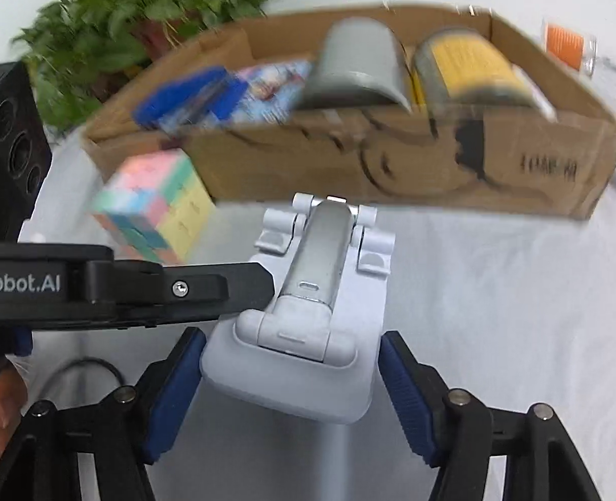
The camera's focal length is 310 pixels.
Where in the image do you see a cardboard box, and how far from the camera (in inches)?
column 390, row 172, 7 inches
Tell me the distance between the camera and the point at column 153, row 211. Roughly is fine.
7 inches.
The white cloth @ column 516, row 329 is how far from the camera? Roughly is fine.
6 inches.
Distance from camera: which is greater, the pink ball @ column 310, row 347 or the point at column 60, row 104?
This image doesn't seem to have a pink ball in it.
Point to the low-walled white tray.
The camera can't see the low-walled white tray from here.
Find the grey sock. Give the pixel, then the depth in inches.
I can't see the grey sock here.
